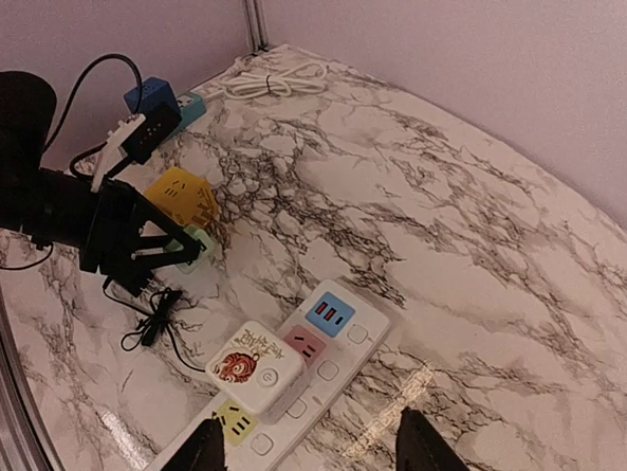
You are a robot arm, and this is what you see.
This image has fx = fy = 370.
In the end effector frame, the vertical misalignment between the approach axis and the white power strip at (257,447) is 0.168 m down.
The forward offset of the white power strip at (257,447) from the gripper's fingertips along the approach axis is 0.106 m.
